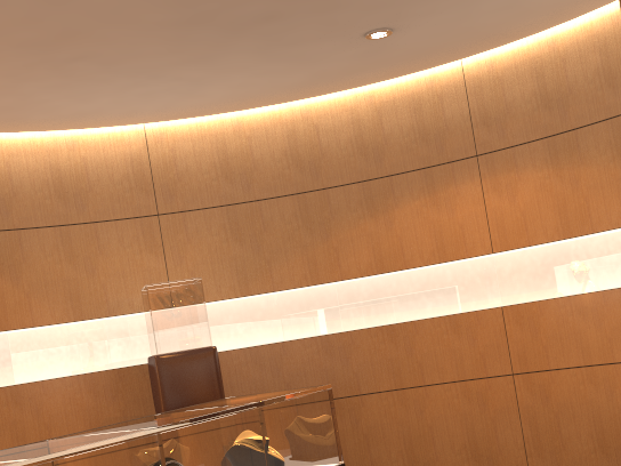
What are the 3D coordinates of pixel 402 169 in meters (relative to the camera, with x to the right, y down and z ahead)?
(0.72, -0.49, 7.95)

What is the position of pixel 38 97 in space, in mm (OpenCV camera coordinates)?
(-1809, -894, 6833)

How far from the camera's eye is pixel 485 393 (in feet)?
25.0

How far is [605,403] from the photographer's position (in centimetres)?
707

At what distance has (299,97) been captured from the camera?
8.02 m

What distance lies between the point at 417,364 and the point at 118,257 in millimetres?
2484

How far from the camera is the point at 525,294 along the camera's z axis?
24.5 feet

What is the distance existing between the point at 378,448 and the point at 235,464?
408 cm

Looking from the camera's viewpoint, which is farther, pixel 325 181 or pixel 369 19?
pixel 325 181

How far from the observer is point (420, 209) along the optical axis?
25.9ft

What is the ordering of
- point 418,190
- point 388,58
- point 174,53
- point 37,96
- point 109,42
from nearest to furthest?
1. point 109,42
2. point 174,53
3. point 37,96
4. point 388,58
5. point 418,190

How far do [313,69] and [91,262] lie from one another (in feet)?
7.48

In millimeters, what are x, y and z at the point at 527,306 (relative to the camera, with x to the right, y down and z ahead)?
(1606, 544, 7446)

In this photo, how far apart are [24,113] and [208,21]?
1.98 m

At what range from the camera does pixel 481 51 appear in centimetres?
752

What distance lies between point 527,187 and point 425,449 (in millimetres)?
2158

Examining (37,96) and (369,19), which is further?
(37,96)

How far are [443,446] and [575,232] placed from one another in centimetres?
194

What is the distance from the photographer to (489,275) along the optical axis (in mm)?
7625

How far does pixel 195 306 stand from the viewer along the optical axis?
23.7ft

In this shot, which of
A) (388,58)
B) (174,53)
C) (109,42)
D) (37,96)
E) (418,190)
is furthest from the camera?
(418,190)

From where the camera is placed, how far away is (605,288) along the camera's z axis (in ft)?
23.1

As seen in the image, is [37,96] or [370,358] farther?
[370,358]
